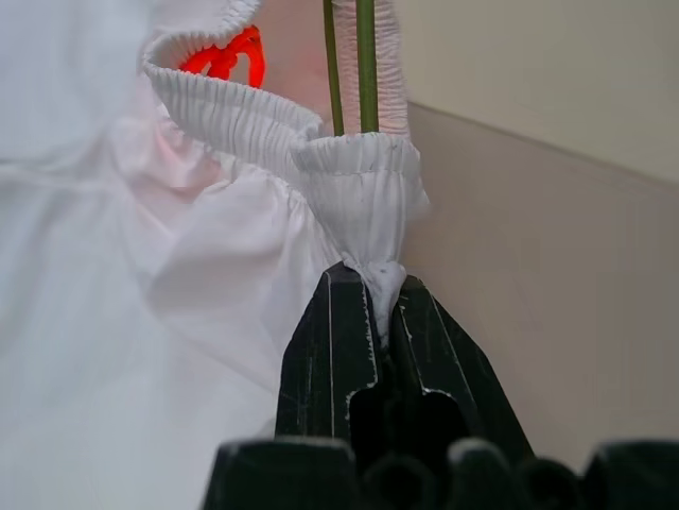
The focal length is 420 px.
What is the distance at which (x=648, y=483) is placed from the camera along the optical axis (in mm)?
47

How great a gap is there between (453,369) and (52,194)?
0.229m

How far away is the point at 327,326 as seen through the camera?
0.067 m

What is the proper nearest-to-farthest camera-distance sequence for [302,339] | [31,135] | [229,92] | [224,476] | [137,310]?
1. [224,476]
2. [302,339]
3. [229,92]
4. [137,310]
5. [31,135]

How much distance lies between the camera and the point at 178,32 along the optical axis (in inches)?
5.09

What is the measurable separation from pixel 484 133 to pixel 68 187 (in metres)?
0.272

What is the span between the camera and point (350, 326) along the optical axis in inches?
2.62

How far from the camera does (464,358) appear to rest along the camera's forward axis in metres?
0.065

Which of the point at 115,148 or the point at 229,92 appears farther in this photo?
the point at 115,148

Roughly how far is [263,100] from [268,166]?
18 mm

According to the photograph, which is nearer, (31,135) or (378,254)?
(378,254)

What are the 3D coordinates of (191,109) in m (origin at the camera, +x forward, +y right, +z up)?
(0.121, -0.041, 0.041)

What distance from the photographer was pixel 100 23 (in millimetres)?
280

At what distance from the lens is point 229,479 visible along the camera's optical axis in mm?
46

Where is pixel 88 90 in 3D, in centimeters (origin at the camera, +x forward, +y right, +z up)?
(23.8, -14.1, 9.2)

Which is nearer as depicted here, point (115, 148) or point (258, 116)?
point (258, 116)

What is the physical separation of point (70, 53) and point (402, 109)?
10.04 inches

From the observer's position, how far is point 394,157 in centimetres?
7.7

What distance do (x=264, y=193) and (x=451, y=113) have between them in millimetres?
227

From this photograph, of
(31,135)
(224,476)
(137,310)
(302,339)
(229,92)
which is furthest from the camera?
(31,135)

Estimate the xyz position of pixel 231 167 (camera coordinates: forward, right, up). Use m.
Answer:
(0.148, -0.036, 0.030)

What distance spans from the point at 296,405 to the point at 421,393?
1.8 centimetres

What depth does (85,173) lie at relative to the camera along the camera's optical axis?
211 mm
